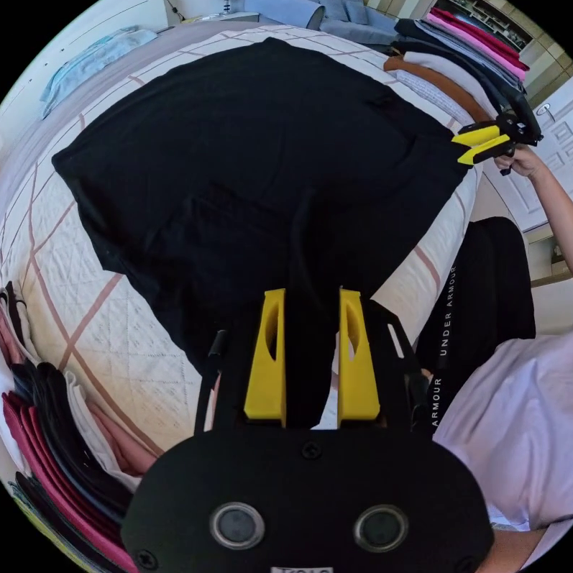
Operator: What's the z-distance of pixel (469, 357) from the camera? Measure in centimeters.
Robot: 26.9
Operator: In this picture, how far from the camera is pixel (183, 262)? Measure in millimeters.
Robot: 188
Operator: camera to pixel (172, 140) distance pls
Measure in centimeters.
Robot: 22.3
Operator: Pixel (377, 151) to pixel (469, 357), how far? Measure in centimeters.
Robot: 40.3
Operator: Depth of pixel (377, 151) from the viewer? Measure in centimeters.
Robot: 23.9
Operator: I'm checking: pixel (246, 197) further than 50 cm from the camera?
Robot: no
